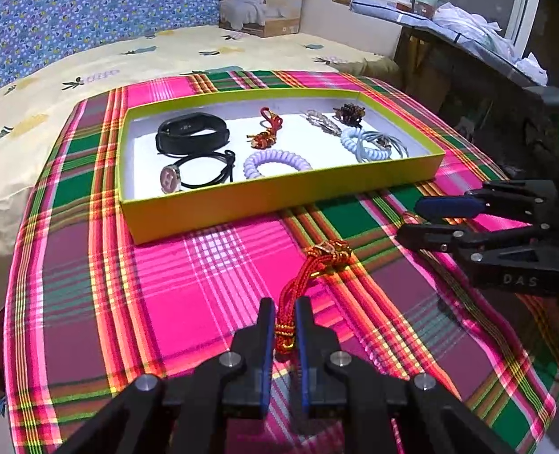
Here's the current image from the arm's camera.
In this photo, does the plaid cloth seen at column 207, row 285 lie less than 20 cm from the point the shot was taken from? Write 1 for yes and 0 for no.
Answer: 1
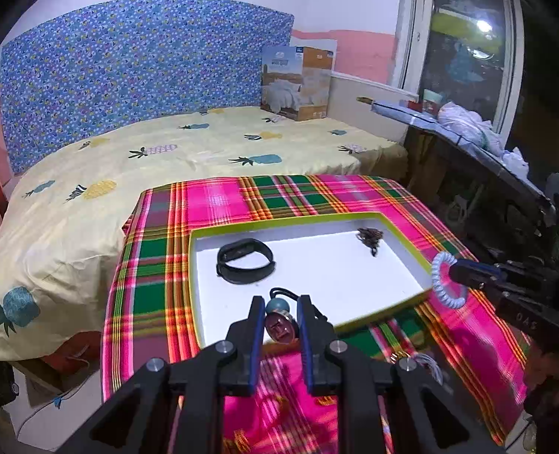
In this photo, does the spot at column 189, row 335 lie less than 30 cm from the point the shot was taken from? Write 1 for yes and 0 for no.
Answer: 1
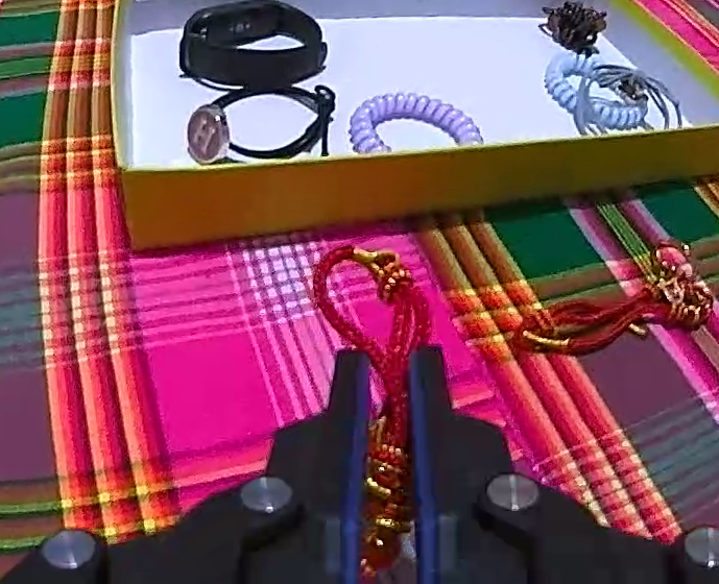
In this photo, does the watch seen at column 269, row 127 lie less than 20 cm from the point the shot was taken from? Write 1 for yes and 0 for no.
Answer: 0
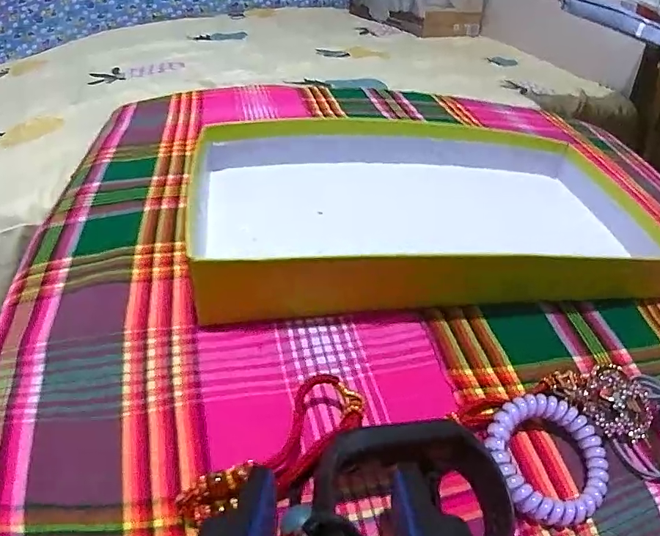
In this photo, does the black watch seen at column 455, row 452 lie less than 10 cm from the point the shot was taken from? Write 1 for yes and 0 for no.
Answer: 0
